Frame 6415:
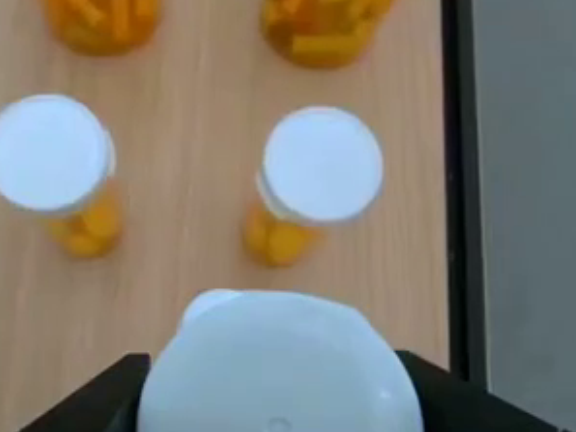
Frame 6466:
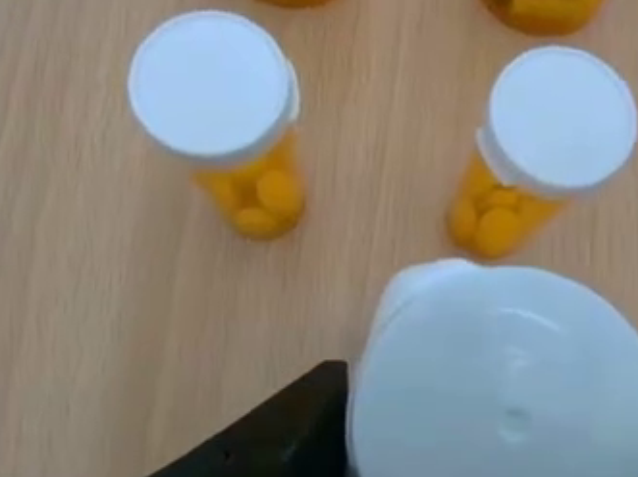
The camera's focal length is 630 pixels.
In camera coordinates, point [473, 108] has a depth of 6.7 inches.
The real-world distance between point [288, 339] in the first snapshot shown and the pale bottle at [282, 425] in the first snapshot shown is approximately 0.4 inches.
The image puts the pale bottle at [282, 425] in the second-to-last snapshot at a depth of 3.1 inches.
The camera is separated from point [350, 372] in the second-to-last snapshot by 3.2 inches.
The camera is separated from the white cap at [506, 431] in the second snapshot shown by 2.8 inches.
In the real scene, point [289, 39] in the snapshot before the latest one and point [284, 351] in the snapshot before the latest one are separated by 5.7 inches, point to point.
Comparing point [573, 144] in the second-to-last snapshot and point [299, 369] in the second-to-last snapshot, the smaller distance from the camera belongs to point [299, 369] in the second-to-last snapshot.
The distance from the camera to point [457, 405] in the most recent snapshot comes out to 2.9 inches.
